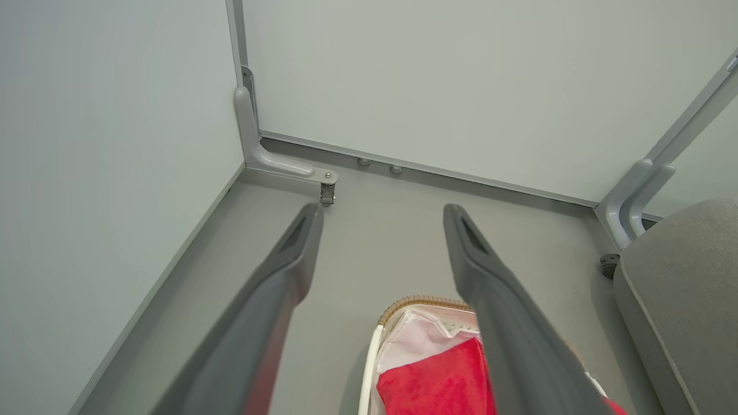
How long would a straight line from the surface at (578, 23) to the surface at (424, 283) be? 22.2 inches
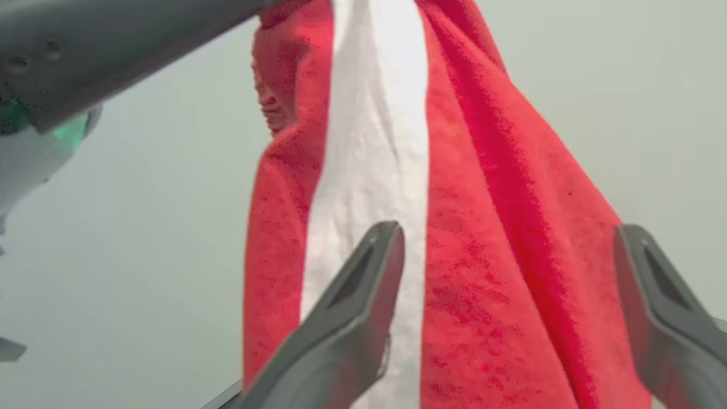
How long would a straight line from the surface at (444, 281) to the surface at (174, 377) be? 25.2 inches
